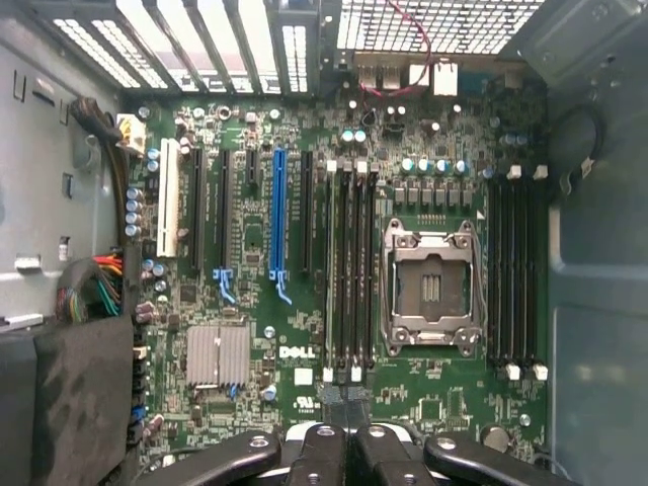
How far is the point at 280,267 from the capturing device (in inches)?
11.71

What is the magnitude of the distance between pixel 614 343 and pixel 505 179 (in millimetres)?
132

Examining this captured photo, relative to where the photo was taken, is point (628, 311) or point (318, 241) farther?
point (318, 241)

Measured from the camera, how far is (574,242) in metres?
0.284

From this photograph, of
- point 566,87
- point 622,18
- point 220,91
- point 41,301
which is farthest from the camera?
point 220,91

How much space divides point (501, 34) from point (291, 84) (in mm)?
143

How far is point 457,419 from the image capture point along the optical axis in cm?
30.3

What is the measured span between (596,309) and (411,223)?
0.135 m

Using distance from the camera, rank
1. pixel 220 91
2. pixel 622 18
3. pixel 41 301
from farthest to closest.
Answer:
pixel 220 91 → pixel 41 301 → pixel 622 18

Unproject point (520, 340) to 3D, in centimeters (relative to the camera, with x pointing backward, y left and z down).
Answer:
(-30.3, -15.2, 7.1)

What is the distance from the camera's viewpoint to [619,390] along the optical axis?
0.236 metres

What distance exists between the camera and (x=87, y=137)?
25.6cm

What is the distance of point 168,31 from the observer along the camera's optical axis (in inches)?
8.76

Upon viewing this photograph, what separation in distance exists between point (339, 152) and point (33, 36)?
0.651 ft

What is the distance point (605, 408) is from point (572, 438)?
0.046 meters

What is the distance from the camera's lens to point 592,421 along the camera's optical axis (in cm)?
25.8

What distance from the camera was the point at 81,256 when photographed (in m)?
0.260

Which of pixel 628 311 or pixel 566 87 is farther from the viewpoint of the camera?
pixel 566 87

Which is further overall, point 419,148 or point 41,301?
point 419,148

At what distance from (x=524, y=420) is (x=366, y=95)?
0.915ft

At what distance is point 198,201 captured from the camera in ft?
0.975

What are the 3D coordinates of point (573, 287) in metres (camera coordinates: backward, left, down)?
(-0.280, -0.178, 0.028)

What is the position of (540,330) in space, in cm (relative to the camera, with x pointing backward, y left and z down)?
(-30.6, -16.8, 6.4)
